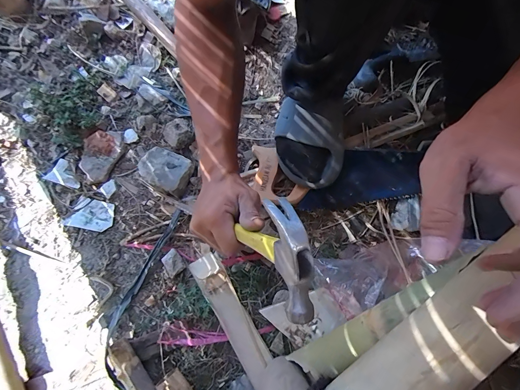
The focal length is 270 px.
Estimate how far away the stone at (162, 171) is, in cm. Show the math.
Endpoints: (139, 160), (188, 181)
True size ~ 10.2 cm
Size in the image = sqrt((188 - 139)**2 + (181 - 160)**2) = 53 px
Distance = focal length * true size / size in the image = 270 * 10.2 / 53 = 52.0 cm
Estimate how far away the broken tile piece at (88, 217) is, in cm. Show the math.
Endpoints: (67, 216), (112, 225)
True size ~ 8.5 cm
Size in the image = sqrt((112 - 67)**2 + (225 - 216)**2) = 46 px
Distance = focal length * true size / size in the image = 270 * 8.5 / 46 = 49.9 cm
